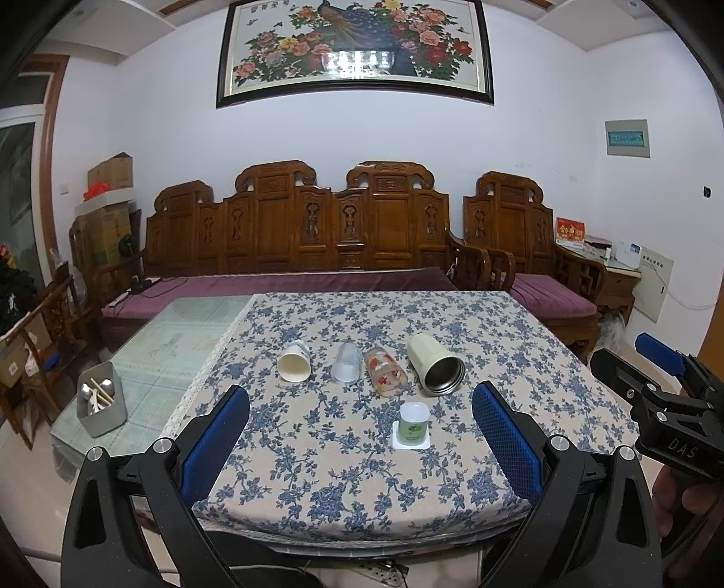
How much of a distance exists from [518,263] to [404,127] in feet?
3.711

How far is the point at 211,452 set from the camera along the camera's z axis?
7.6 cm

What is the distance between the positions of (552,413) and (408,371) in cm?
33.4

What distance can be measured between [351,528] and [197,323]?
30.65 inches

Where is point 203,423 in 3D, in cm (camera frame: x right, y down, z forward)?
(-5.6, 4.1, 8.1)

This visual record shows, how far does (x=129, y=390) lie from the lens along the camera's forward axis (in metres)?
0.481

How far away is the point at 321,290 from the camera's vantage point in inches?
52.72

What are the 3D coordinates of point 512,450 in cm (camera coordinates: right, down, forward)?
(5.1, 4.8, 7.5)

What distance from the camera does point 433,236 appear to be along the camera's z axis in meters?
1.595

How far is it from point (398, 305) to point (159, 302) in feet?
4.097

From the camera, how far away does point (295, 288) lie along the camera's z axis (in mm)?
1367

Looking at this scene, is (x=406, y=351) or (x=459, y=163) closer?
(x=406, y=351)

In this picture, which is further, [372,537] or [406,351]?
[406,351]

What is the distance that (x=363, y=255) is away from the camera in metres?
1.616

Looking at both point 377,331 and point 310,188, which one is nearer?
point 377,331

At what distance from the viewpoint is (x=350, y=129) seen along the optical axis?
1.429 metres

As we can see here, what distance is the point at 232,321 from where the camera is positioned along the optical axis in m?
0.814
